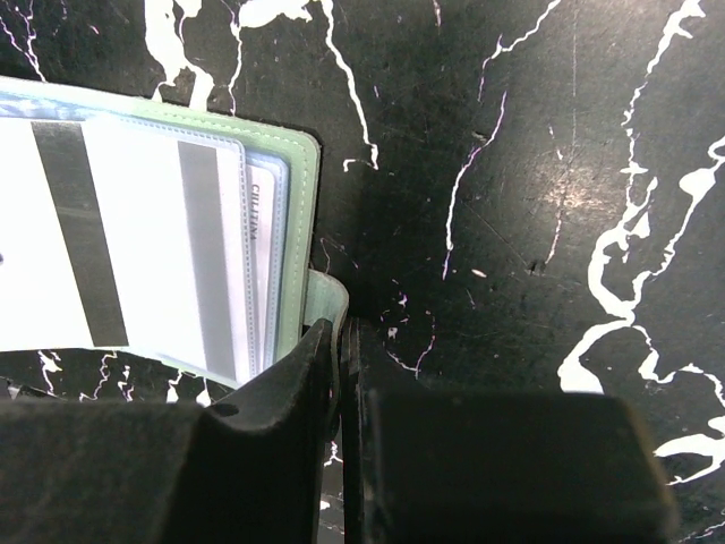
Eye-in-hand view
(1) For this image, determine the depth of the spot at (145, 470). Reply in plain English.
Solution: The estimated depth of the spot at (145, 470) from the camera is 3.0 cm.
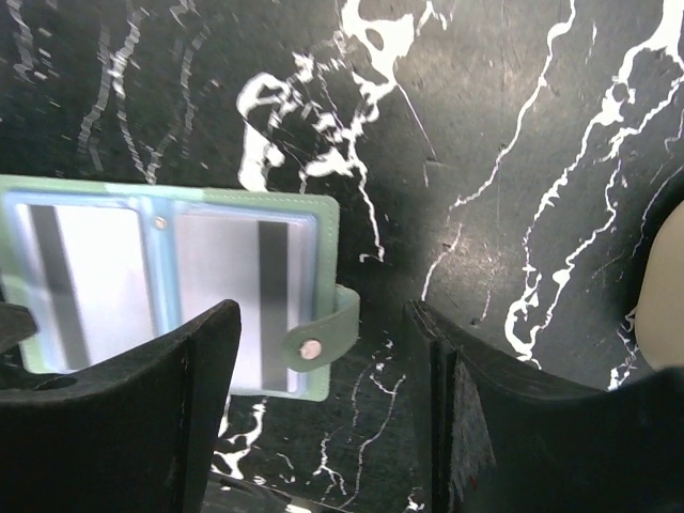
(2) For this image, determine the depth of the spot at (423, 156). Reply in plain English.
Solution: The estimated depth of the spot at (423, 156) from the camera is 17.0 cm.
